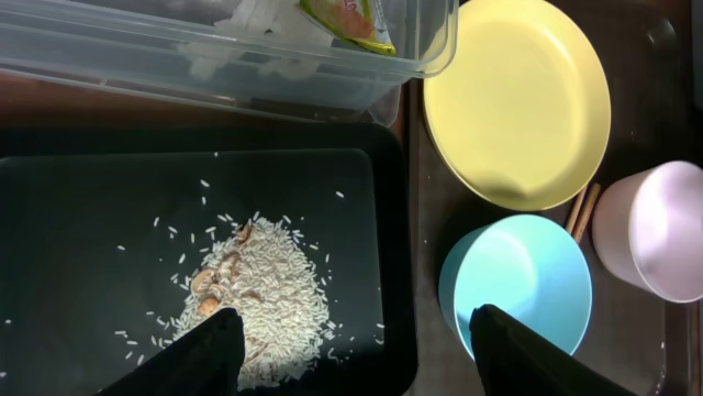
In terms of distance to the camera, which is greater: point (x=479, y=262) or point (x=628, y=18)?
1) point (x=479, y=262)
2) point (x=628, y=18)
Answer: 2) point (x=628, y=18)
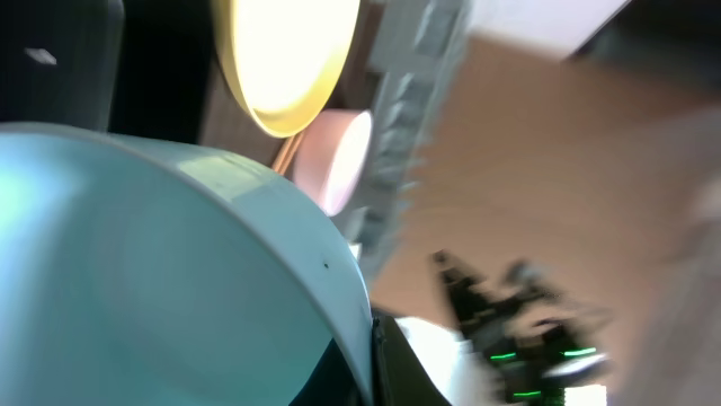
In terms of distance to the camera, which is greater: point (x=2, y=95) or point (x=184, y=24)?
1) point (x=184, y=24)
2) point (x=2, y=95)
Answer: 1) point (x=184, y=24)
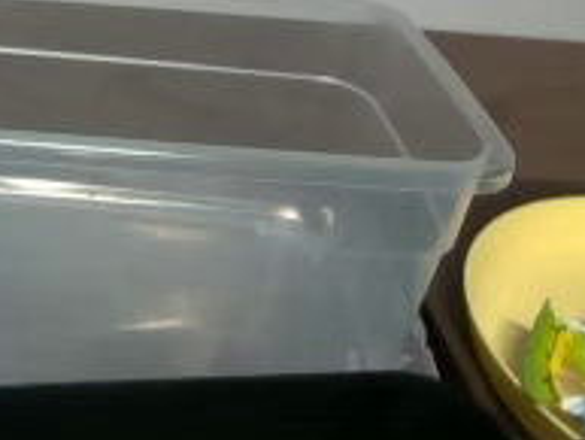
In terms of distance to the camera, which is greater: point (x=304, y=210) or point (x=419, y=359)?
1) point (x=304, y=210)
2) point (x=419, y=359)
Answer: 2) point (x=419, y=359)
